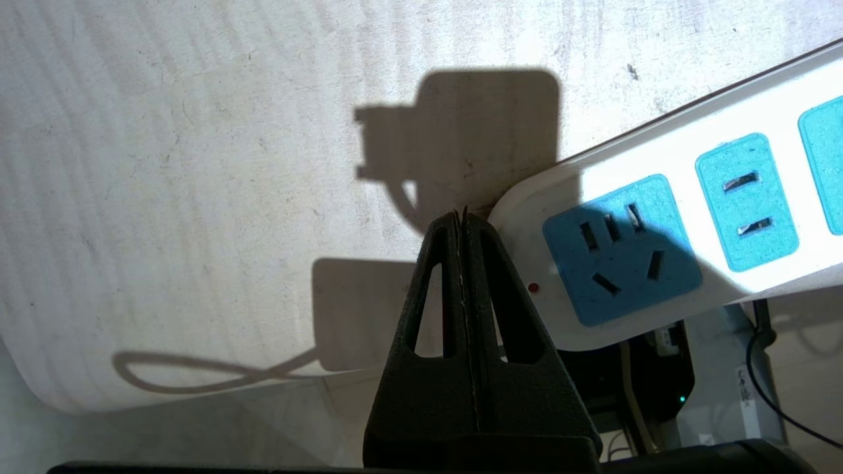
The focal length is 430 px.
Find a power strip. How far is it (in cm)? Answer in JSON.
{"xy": [692, 224], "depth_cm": 13.0}
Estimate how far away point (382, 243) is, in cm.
14.9
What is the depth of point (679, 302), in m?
0.137
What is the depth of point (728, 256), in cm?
13.2
